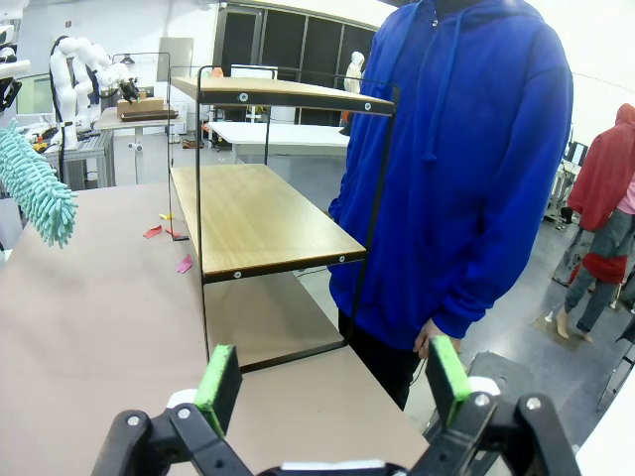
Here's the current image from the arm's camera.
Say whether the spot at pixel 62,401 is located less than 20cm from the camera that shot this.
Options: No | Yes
No
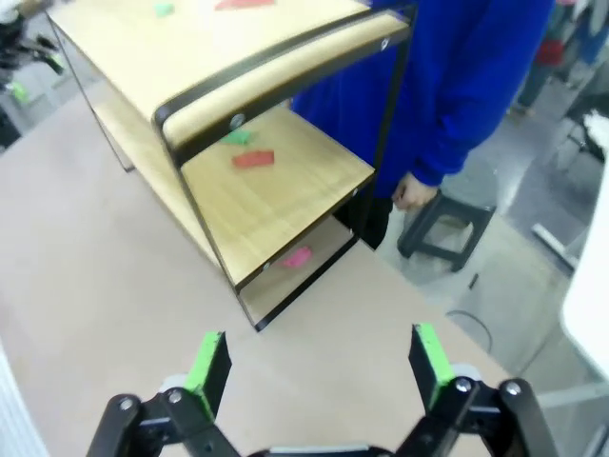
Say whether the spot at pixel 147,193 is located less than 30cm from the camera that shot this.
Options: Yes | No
No
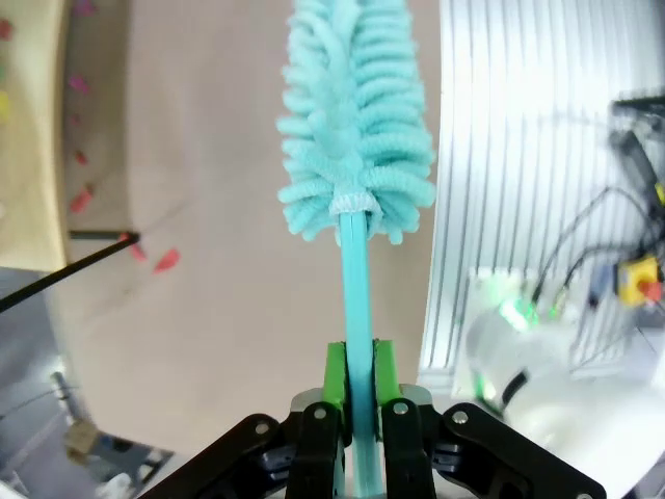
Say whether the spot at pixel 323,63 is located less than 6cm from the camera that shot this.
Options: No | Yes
No
